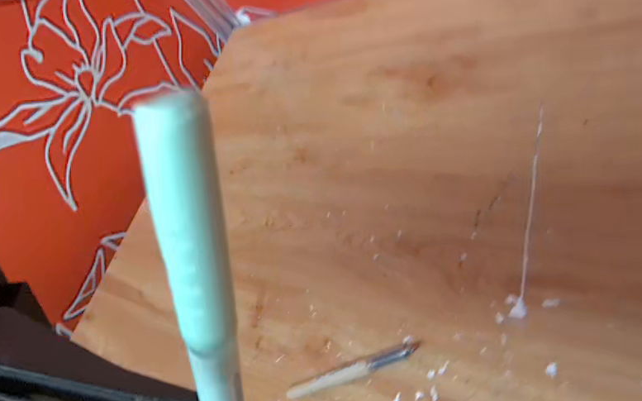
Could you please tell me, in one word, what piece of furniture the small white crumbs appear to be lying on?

Table

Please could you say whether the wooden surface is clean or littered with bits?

Littered with white bits

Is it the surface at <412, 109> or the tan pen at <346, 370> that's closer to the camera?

The tan pen at <346, 370>.

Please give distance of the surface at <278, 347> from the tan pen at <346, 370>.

8.6 cm.

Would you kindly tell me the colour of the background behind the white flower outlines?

Orange-red

